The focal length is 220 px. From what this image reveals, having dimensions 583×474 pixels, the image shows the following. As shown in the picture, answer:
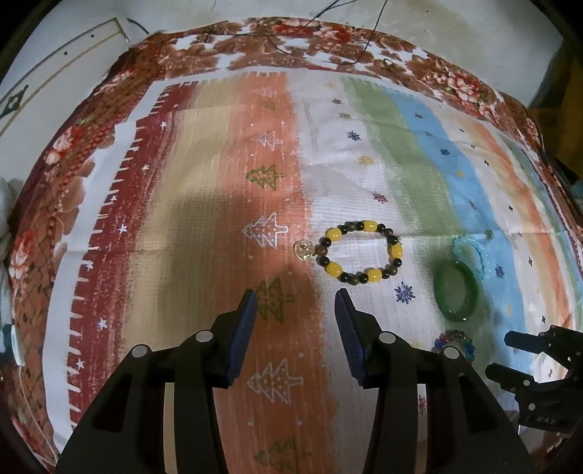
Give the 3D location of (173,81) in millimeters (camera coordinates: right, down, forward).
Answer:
(-277, -364, 358)

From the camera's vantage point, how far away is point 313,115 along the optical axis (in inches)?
12.44

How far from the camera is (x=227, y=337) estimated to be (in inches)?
3.14

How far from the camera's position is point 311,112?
0.32m

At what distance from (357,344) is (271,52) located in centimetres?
65.8

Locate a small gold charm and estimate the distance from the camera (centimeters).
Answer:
[304,250], 21.0 centimeters

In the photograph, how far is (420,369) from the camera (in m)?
0.06

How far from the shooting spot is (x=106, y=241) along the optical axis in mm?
189

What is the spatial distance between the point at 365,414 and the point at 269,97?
1.491ft

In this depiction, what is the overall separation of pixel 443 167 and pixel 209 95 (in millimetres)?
434

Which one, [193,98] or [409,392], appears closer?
[409,392]

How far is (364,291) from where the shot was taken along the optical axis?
19.9 centimetres

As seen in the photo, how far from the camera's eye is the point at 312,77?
38.8 centimetres

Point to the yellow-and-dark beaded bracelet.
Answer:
(359, 251)

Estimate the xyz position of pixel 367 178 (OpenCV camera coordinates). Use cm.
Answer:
(9.1, -7.9, 26.5)

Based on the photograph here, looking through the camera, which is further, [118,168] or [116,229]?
[118,168]

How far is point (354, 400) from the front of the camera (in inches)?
5.86

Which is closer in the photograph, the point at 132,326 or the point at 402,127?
the point at 132,326

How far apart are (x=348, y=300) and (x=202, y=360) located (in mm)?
73
